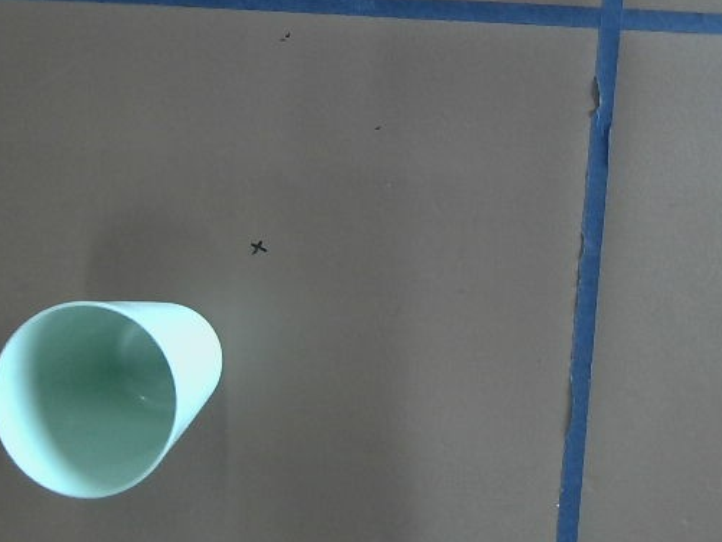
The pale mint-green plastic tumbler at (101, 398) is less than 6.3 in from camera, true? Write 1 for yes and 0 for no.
0

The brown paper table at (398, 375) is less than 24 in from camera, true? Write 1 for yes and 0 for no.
1

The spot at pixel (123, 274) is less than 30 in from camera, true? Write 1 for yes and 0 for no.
1

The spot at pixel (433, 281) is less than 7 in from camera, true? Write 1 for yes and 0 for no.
0

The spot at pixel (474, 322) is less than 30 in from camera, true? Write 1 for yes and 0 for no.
1

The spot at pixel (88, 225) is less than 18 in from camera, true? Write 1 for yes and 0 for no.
1

